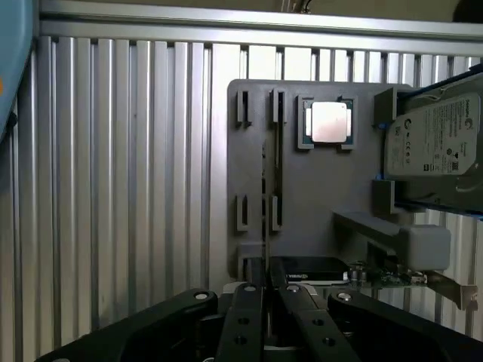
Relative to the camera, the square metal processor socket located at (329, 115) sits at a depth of 30.4cm.
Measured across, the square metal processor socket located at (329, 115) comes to 3.6cm.
